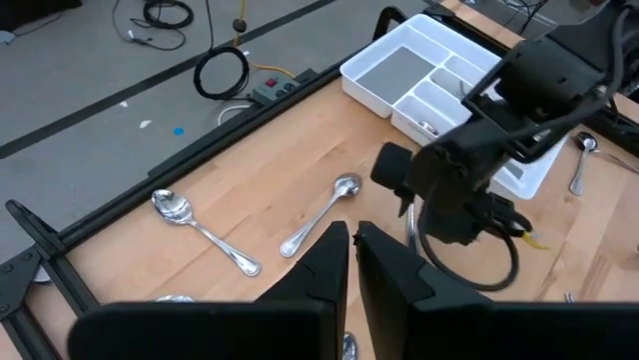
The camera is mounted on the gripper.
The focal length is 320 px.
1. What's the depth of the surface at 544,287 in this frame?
Approx. 471 mm
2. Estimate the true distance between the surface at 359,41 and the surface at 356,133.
Approx. 1736 mm
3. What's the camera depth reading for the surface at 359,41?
Approx. 2088 mm
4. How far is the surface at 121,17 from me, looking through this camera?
Approx. 1938 mm
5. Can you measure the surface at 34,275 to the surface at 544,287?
Approx. 669 mm
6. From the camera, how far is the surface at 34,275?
Approx. 370 mm
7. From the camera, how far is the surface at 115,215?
Approx. 433 mm
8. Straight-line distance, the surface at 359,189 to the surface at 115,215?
Approx. 349 mm
